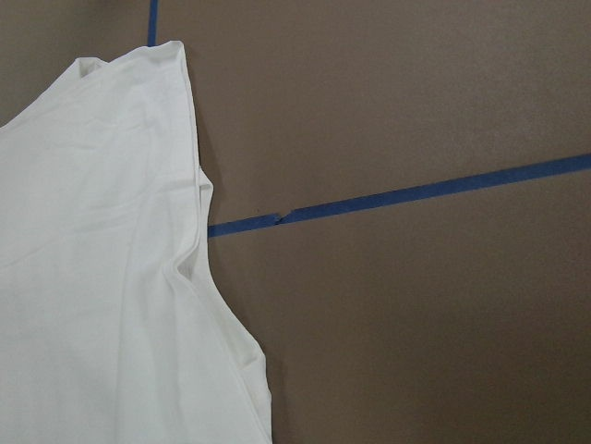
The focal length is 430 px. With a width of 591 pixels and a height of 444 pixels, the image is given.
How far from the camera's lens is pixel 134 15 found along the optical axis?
46.1 centimetres

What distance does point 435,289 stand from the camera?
26.9 cm

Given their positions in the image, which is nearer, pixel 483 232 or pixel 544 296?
pixel 544 296

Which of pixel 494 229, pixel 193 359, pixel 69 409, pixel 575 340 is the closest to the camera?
pixel 575 340

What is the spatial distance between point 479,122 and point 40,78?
0.470 m

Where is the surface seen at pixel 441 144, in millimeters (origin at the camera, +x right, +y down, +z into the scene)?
(101, -53, 298)

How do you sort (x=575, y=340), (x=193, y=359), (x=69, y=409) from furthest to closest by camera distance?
(x=69, y=409)
(x=193, y=359)
(x=575, y=340)

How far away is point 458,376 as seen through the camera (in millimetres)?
250

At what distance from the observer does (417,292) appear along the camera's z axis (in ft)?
0.892

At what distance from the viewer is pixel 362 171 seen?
31.1cm

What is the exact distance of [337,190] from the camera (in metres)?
0.313

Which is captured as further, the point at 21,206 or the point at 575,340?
the point at 21,206

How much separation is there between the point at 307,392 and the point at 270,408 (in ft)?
0.087

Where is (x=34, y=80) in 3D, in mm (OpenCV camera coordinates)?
(-300, -160, 487)

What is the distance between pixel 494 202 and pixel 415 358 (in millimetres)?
111

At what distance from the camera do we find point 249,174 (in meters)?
0.344

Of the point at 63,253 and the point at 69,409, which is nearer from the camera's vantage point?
the point at 69,409

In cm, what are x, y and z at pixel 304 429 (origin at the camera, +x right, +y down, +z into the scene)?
(0.5, 13.2, 27.0)

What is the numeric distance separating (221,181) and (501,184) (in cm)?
20.9

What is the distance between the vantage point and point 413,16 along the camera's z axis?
0.339 meters

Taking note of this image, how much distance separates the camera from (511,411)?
0.775ft

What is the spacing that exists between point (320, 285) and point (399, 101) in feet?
0.488

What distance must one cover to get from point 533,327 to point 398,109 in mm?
172
